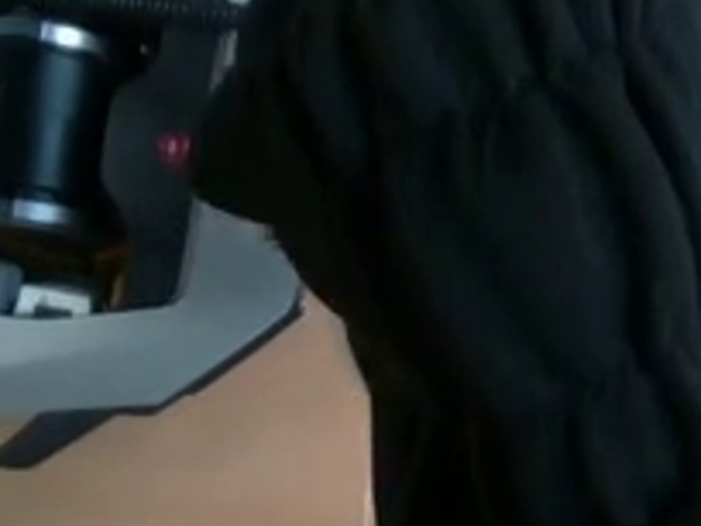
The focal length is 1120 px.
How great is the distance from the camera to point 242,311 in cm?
97.1

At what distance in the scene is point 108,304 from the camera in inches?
42.18

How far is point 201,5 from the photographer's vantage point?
954 mm

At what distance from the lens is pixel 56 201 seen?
39.96 inches

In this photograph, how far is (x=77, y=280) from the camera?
1074 mm

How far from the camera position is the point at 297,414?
1.228m

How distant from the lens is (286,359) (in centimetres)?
122.6
